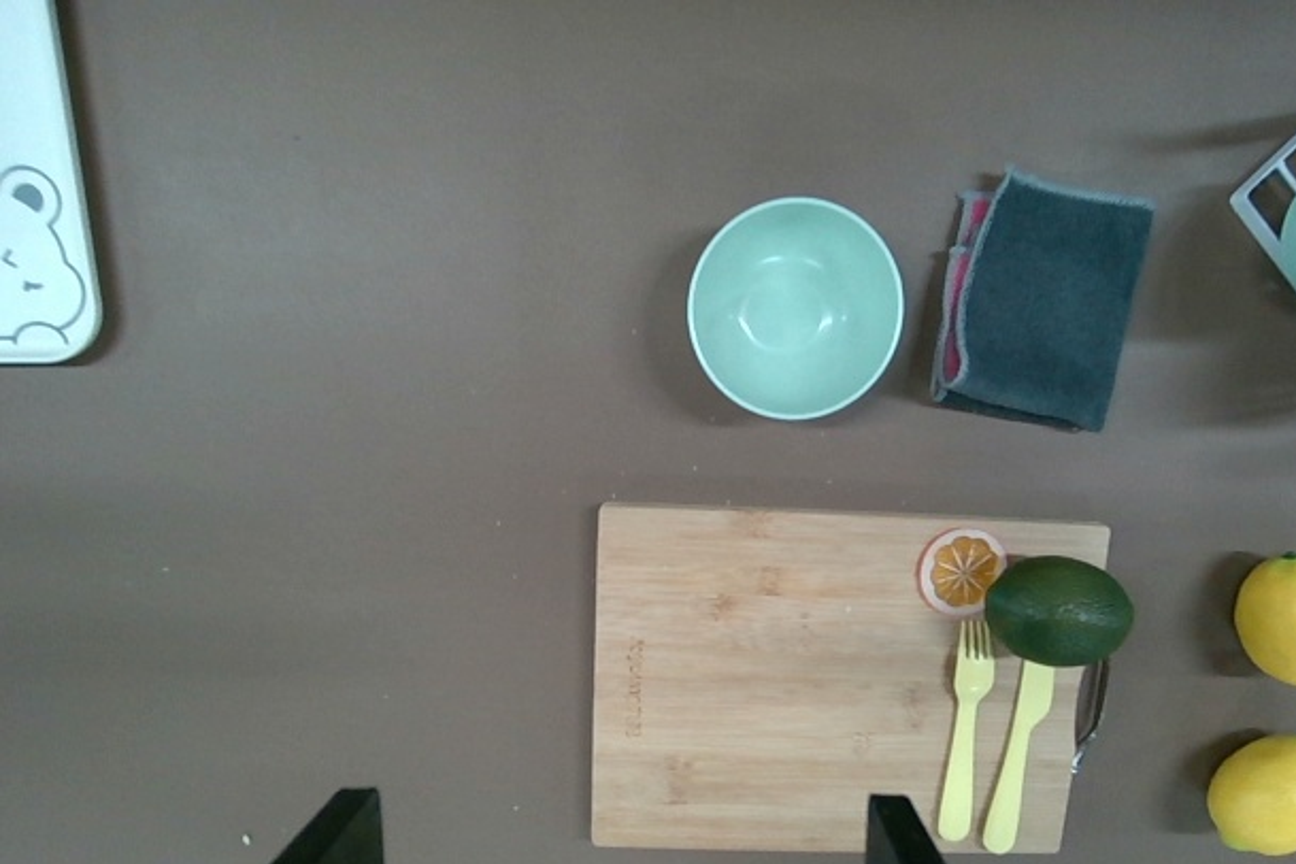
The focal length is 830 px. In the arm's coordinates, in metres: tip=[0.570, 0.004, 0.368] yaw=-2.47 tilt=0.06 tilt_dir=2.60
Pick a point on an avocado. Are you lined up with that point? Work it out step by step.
Avocado: at (1060, 609)
Where the gripper would land: (649, 510)
Error right in the image ≈ 0.237 m
Error up in the image ≈ -0.054 m
Image right, in the arm's axes = (cos(yaw), sin(yaw)) = (cos(-2.47), sin(-2.47)) = (-0.783, -0.622)
Image up, in the arm's axes = (-sin(yaw), cos(yaw)) = (0.622, -0.783)
Move = error right × image right + error up × image up = 0.237 × (-0.783, -0.622) + (-0.054) × (0.622, -0.783) = (-0.219, -0.105) m
Goal = tip + move = (0.570, 0.004) + (-0.219, -0.105) = (0.351, -0.101) m
Distance to move = √((-0.219)² + (-0.105)²) = 0.243 m
Lined up (within 0.02 m)? 0.243 ≥ 0.02, so no
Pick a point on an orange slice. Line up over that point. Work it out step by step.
Orange slice: at (962, 573)
Where the gripper would land: (649, 510)
Error right in the image ≈ 0.199 m
Error up in the image ≈ -0.046 m
Image right, in the arm's axes = (cos(yaw), sin(yaw)) = (cos(-2.47), sin(-2.47)) = (-0.783, -0.622)
Image up, in the arm's axes = (-sin(yaw), cos(yaw)) = (0.622, -0.783)
Move = error right × image right + error up × image up = 0.199 × (-0.783, -0.622) + (-0.046) × (0.622, -0.783) = (-0.184, -0.088) m
Goal = tip + move = (0.570, 0.004) + (-0.184, -0.088) = (0.386, -0.084) m
Distance to move = √((-0.184)² + (-0.088)²) = 0.204 m
Lined up before moving (within 0.02 m)? 0.204 ≥ 0.02, so no
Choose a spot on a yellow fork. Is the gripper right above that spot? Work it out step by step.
Yellow fork: at (967, 726)
Where the gripper would land: (649, 510)
Error right in the image ≈ 0.208 m
Error up in the image ≈ -0.151 m
Image right, in the arm's axes = (cos(yaw), sin(yaw)) = (cos(-2.47), sin(-2.47)) = (-0.783, -0.622)
Image up, in the arm's axes = (-sin(yaw), cos(yaw)) = (0.622, -0.783)
Move = error right × image right + error up × image up = 0.208 × (-0.783, -0.622) + (-0.151) × (0.622, -0.783) = (-0.257, -0.011) m
Goal = tip + move = (0.570, 0.004) + (-0.257, -0.011) = (0.313, -0.007) m
Distance to move = √((-0.257)² + (-0.011)²) = 0.257 m
Lined up (within 0.02 m)? 0.257 ≥ 0.02, so no
